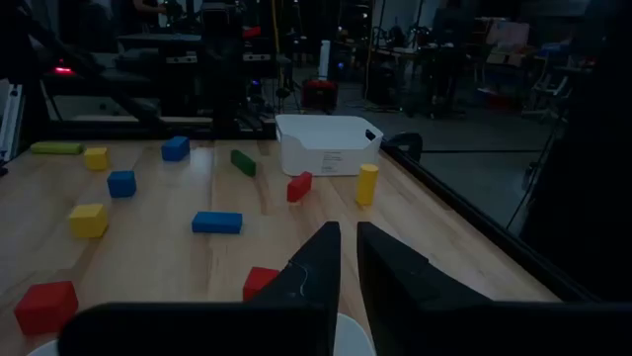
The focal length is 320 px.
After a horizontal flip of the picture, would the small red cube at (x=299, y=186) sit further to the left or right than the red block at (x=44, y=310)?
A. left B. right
A. left
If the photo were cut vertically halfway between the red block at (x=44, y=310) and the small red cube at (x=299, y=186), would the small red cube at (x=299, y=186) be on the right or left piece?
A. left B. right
B. right
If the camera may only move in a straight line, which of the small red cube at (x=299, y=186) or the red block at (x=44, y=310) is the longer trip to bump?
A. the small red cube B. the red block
A. the small red cube
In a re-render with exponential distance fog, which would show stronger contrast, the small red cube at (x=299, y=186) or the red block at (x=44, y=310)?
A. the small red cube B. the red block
B. the red block
